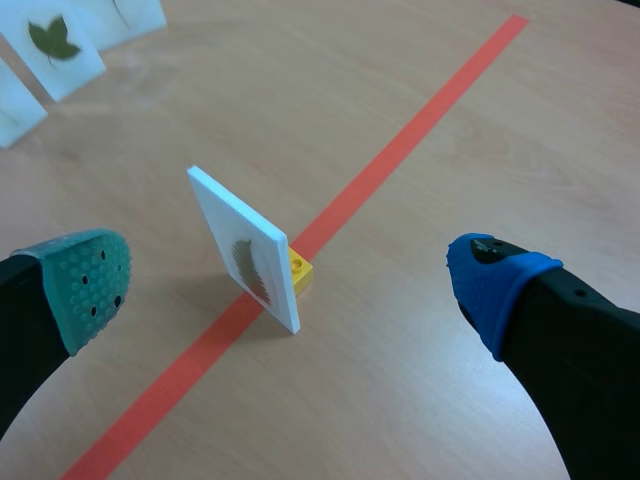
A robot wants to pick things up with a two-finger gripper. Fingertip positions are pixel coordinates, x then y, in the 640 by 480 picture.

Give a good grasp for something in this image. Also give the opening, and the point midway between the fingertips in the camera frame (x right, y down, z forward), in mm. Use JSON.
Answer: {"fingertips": [[214, 263], [273, 211]], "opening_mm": 42, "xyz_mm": [-42, -1, 204]}

